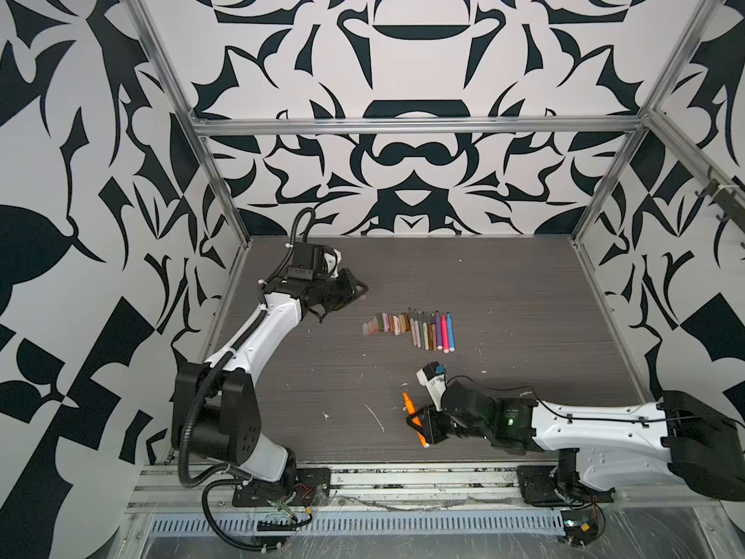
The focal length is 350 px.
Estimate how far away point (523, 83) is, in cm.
88.9
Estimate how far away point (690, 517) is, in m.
0.720
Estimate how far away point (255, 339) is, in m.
0.509
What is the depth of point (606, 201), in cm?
112.6
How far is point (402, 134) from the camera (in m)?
0.987
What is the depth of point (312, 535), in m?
0.701
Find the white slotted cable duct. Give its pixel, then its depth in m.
(222, 523), 0.713 m
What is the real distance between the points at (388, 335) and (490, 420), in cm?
44.0
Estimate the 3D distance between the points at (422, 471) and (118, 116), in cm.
98.8
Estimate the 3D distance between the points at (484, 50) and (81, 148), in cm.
84.7
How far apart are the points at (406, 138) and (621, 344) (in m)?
0.858
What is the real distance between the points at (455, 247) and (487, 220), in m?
0.145
